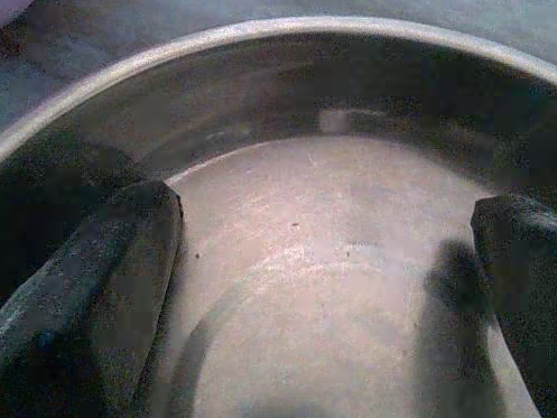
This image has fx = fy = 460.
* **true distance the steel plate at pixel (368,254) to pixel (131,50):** 81 mm
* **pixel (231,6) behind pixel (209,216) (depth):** 22 mm
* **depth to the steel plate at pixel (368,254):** 108 mm
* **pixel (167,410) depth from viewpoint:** 90 mm
